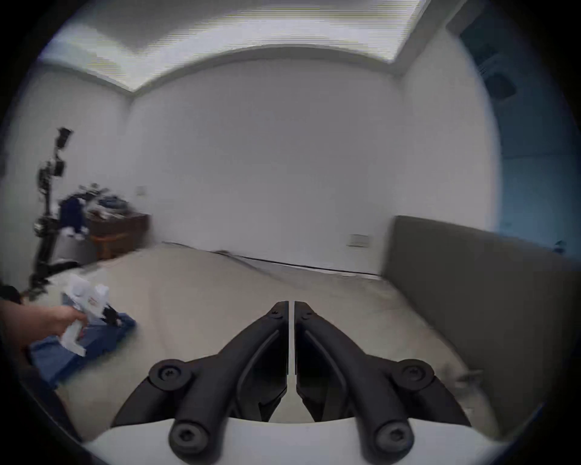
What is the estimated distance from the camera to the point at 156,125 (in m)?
1.245

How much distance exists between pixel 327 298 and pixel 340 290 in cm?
14.7

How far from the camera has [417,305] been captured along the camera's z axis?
718 millimetres

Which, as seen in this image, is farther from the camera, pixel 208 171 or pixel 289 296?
pixel 208 171

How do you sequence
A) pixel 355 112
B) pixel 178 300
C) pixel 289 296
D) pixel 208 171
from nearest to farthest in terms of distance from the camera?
pixel 178 300 → pixel 289 296 → pixel 355 112 → pixel 208 171

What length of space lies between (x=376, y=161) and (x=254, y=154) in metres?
0.938

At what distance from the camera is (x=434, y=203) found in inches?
44.31

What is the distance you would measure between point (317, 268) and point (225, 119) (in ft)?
4.855

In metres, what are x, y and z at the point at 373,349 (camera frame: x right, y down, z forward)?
(0.313, 0.440, 0.503)

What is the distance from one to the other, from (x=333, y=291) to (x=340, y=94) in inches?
58.78

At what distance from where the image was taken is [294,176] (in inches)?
48.40

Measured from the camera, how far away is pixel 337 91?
3.497 ft

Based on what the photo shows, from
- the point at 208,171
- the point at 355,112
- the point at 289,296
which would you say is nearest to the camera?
the point at 289,296

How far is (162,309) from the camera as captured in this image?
1.797 feet

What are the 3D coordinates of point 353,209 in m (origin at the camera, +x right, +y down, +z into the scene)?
(0.470, -0.179, 1.228)

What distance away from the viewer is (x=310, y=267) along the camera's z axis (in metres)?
1.332

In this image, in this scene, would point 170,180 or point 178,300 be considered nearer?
point 178,300

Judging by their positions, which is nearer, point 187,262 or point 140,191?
point 187,262

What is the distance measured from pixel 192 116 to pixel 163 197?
82.8 cm

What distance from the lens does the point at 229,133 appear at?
121.8 cm

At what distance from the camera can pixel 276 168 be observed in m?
1.232

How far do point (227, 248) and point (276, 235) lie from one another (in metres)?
0.430

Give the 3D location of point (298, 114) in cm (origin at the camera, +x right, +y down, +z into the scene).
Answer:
(6.5, -92.1, 114.2)
